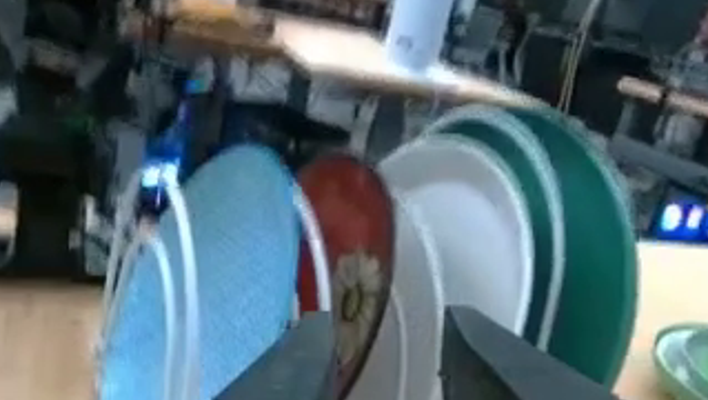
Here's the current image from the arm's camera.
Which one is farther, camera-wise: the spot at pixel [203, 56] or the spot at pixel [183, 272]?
the spot at pixel [203, 56]
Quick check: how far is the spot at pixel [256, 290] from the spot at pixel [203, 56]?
194.5 cm
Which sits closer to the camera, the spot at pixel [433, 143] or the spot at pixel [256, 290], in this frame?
the spot at pixel [256, 290]
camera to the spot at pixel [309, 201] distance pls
51.0 cm
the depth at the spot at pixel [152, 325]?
41.7 cm
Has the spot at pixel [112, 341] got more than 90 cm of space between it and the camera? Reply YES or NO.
NO
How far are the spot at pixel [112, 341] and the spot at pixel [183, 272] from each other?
13.5 cm
